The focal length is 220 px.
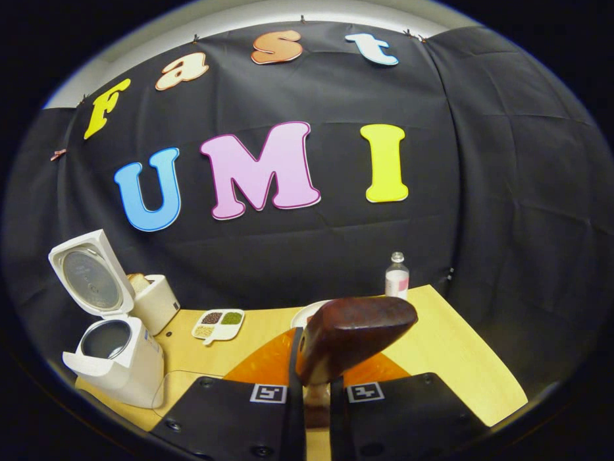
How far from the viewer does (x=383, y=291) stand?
30.08 inches

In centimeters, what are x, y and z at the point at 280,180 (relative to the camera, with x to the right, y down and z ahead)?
(-8.5, -17.9, 64.2)

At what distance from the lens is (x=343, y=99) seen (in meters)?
0.584

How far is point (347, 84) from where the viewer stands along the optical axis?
56.9 cm

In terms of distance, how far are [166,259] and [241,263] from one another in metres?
0.319

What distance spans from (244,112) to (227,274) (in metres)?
0.638

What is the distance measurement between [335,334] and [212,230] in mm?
695

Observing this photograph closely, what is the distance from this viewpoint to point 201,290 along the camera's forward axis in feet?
2.367

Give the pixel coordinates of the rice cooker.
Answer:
(115, 358)

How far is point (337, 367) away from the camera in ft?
0.204

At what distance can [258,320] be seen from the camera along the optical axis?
1.914 feet

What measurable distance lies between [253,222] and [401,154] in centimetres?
57.0

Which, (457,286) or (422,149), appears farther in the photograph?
(457,286)

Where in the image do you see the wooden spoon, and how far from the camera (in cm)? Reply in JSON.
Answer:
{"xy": [352, 335], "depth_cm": 5.4}

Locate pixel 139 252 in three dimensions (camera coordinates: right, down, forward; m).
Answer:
(-0.681, 0.095, 0.656)

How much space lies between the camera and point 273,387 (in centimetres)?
6.4

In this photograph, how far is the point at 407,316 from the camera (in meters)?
0.056

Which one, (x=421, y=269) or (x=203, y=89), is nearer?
(x=203, y=89)
